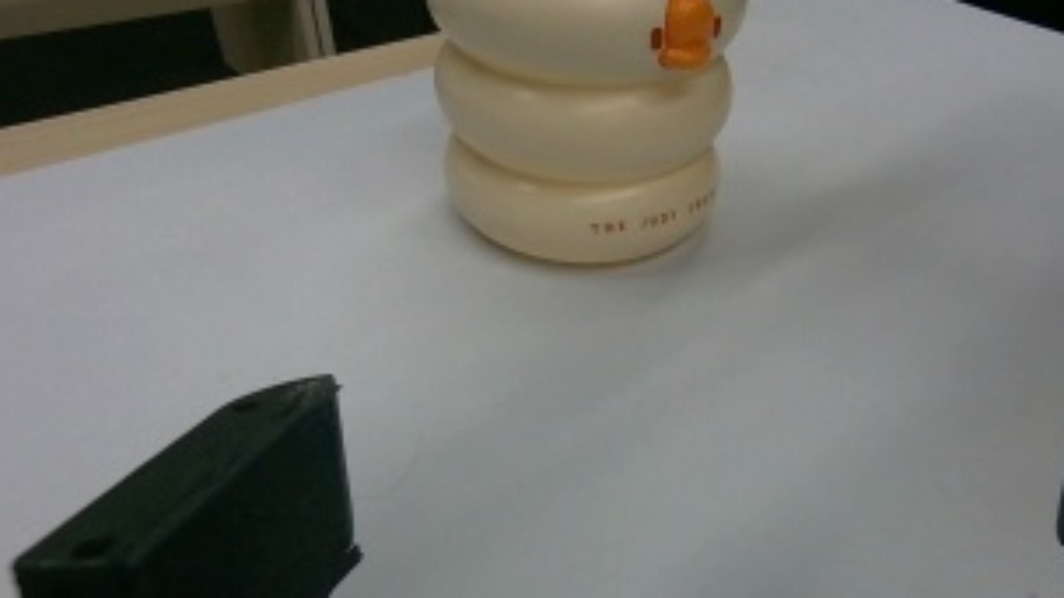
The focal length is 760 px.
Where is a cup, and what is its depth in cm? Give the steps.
Pixel: (589, 92)
Edges: (439, 96), (729, 96)
Apparent size = 729 - 439 = 290 px
True size ≈ 9.6 cm
Distance from the camera = focal length · true size / apparent size = 760 · 9.6 / 290 = 25.2 cm
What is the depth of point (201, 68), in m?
1.955
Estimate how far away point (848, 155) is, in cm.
35.7
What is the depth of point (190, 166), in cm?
31.5
